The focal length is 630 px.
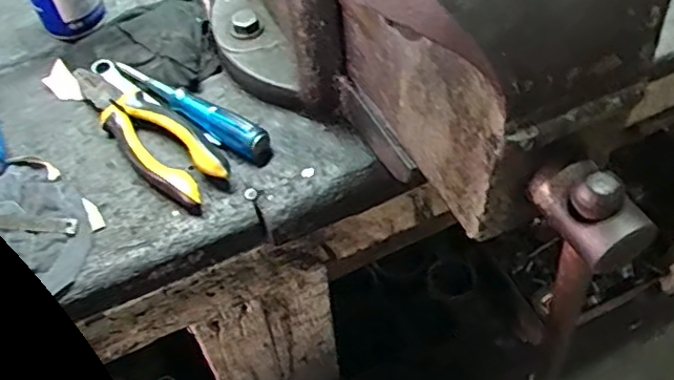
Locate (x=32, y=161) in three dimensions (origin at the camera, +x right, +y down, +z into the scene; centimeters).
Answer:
(-26.6, -2.5, 55.0)

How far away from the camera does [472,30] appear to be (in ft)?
0.919

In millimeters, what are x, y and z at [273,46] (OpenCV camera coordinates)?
(-58, -131, 576)

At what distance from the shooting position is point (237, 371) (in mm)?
654

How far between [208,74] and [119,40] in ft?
0.338

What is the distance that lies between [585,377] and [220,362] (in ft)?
2.979

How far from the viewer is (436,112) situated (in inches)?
15.27

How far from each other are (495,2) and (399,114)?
0.176m

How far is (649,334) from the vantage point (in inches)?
51.86

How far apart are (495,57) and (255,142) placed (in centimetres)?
27.1

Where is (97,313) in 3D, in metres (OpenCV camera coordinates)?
(-0.188, 0.097, 0.495)

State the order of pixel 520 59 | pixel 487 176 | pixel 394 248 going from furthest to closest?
pixel 394 248 > pixel 487 176 > pixel 520 59

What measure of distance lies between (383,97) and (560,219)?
162 mm

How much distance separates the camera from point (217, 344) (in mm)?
603

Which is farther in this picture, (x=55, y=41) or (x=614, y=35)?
(x=55, y=41)

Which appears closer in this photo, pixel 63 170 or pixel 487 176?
pixel 487 176

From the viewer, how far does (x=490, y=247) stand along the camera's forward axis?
117.1 centimetres

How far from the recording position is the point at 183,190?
0.510 meters

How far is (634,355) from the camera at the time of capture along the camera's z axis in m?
1.296

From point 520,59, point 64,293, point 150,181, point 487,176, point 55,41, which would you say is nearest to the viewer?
point 520,59

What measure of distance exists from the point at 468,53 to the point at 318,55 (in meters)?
0.225

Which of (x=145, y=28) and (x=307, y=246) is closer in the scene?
(x=307, y=246)

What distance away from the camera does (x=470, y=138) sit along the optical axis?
35.8cm
